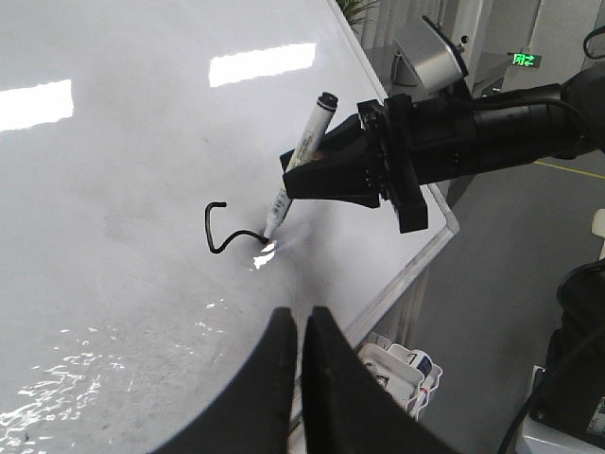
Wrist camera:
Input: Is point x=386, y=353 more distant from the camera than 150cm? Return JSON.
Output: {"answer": false}
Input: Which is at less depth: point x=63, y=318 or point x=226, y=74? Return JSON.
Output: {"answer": "point x=63, y=318"}
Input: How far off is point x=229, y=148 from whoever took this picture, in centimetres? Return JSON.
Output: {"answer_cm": 41.3}
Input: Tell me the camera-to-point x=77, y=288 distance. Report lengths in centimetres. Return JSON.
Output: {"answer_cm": 28.0}
